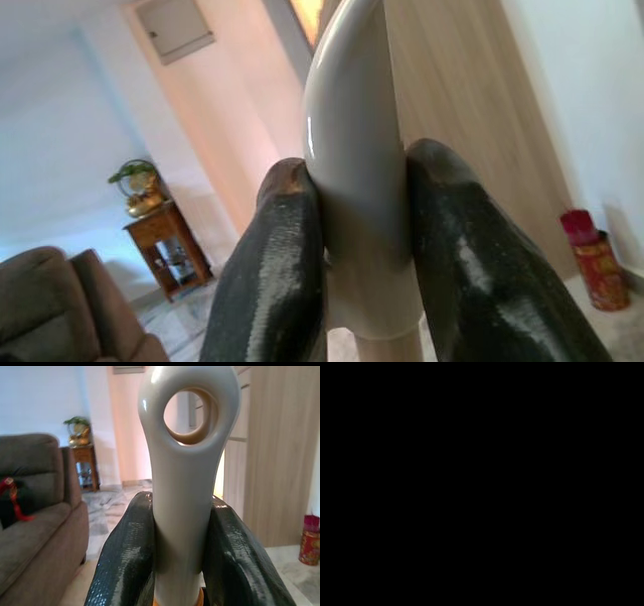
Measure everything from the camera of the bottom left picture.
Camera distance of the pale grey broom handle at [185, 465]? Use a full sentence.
The distance between the lens and the pale grey broom handle at [185, 465] is 2.4 inches.

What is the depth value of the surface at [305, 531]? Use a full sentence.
The depth of the surface at [305, 531] is 48.4 inches.

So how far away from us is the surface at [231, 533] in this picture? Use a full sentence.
The estimated depth of the surface at [231, 533] from the camera is 2.5 inches.

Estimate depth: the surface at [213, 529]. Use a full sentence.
The surface at [213, 529] is at a depth of 2.7 inches.

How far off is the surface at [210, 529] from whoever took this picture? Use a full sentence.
Along the camera's viewing axis, the surface at [210, 529] is 2.8 inches out.

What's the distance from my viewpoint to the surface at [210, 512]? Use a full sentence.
The camera is separated from the surface at [210, 512] by 2.9 inches.

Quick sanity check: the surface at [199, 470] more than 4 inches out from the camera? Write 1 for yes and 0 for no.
0

